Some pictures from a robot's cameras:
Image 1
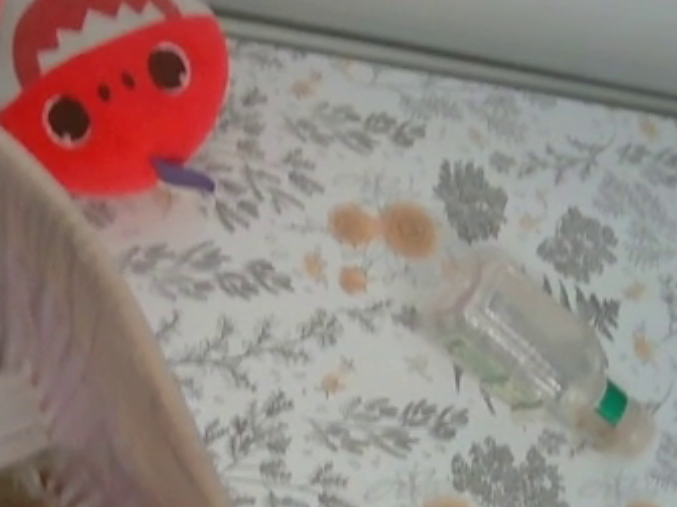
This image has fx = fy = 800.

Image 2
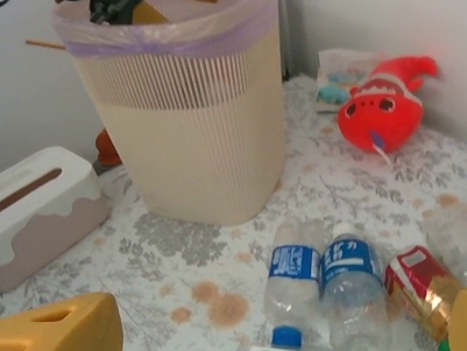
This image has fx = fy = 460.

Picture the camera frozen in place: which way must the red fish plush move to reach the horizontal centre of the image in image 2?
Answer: left
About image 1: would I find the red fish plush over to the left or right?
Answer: left
